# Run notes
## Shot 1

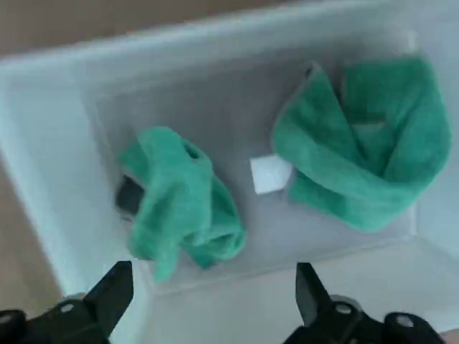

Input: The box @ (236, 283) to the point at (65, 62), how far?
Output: About 24.7 cm
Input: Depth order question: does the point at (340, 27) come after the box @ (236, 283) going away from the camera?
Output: Nope
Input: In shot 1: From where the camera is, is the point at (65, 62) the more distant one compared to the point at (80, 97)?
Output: Nope
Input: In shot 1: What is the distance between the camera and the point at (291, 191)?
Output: About 27.0 cm
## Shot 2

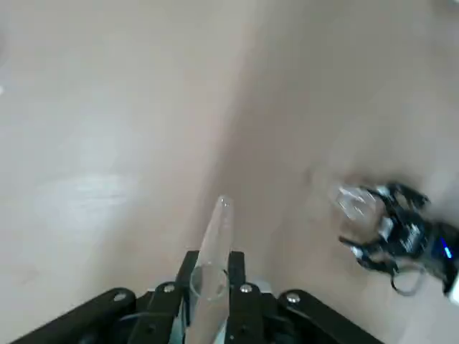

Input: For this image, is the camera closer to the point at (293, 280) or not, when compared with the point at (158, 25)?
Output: Nope
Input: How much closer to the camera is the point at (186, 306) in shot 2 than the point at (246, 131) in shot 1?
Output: 13.1 cm
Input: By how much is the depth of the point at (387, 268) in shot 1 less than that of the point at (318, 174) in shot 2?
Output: 21.2 cm
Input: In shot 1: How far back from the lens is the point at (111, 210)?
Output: About 25.0 cm
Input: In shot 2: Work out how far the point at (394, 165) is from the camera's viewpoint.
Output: About 48.9 cm
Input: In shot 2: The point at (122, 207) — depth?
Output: About 46.6 cm
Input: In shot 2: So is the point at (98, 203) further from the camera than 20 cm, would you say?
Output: Yep
